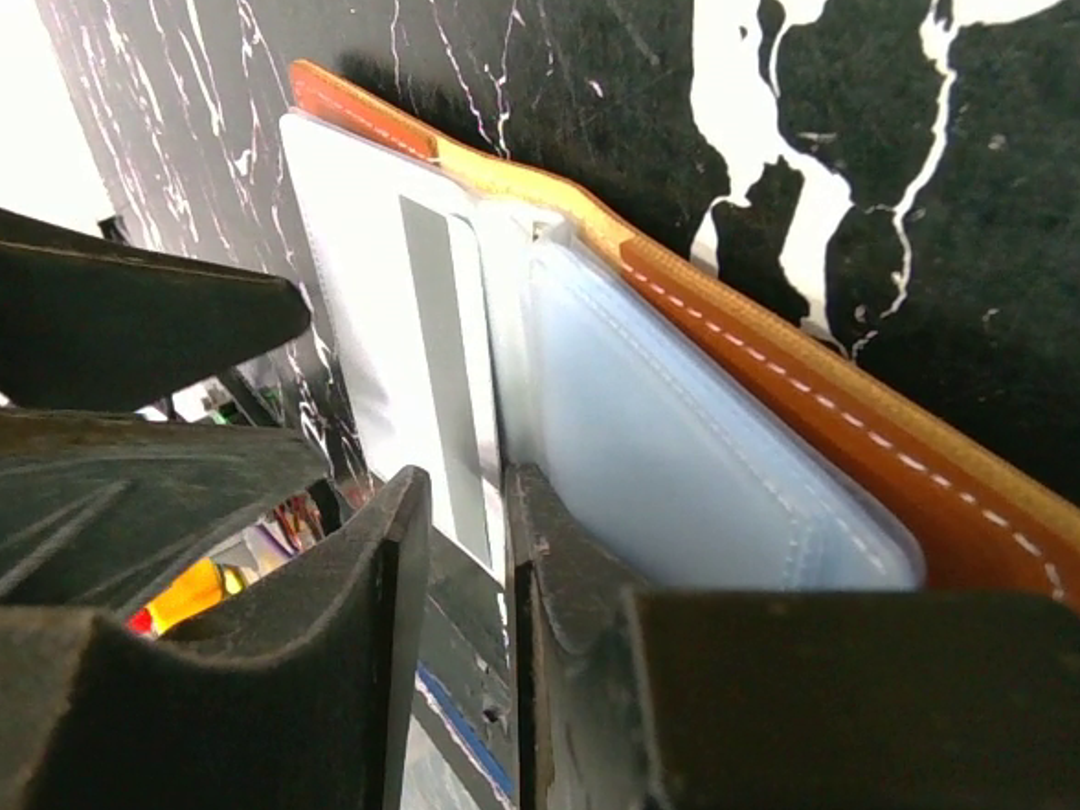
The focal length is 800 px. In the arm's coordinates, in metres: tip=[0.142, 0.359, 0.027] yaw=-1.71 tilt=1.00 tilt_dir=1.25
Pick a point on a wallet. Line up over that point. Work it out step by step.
Wallet: pixel (1003, 535)
Spot straight below the gripper: (480, 473)
Error right in the picture ≈ 0.078 m
Error up in the picture ≈ 0.063 m (measured parallel to the ground, though from here the point appears below the landing spot)
Picture right, in the arm's axes = (cos(yaw), sin(yaw)) = (cos(-1.71), sin(-1.71)) = (-0.139, -0.990)
Picture up, in the arm's axes = (-sin(yaw), cos(yaw)) = (0.990, -0.139)
Move = error right × picture right + error up × picture up = 0.078 × (-0.139, -0.990) + 0.063 × (0.990, -0.139) = (0.052, -0.086) m
New position = tip + move = (0.142, 0.359) + (0.052, -0.086) = (0.194, 0.273) m
Distance to move = √(0.052² + (-0.086)²) = 0.100 m
Lined up before moving (within 0.02 m)? 0.100 ≥ 0.02, so no
